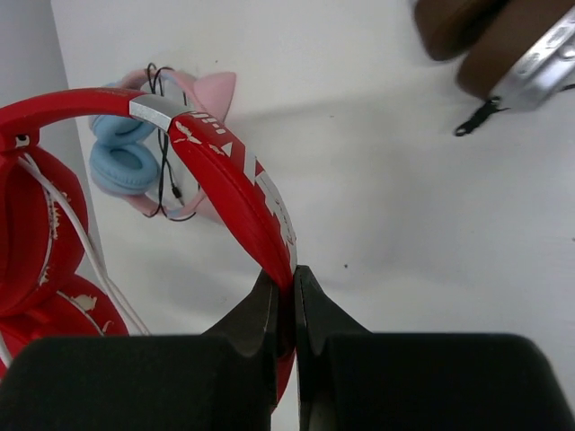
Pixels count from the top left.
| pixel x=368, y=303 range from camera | 13.0 inches |
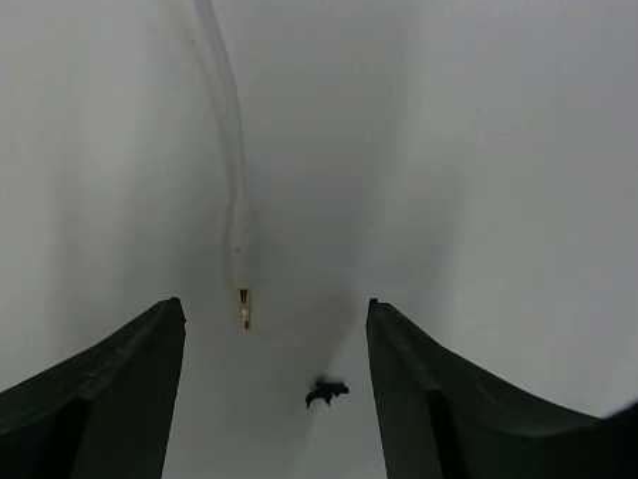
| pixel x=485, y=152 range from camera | 5.8 inches |
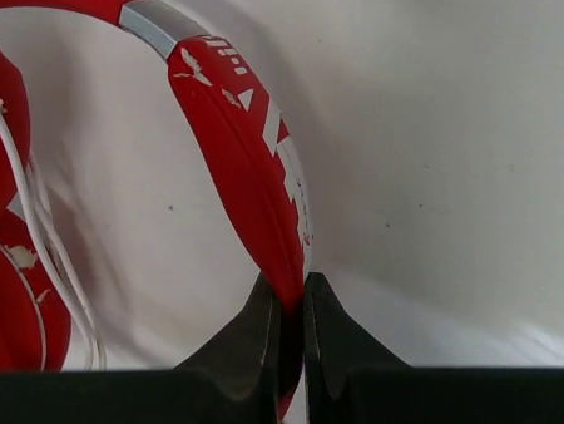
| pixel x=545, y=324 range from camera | 4.9 inches |
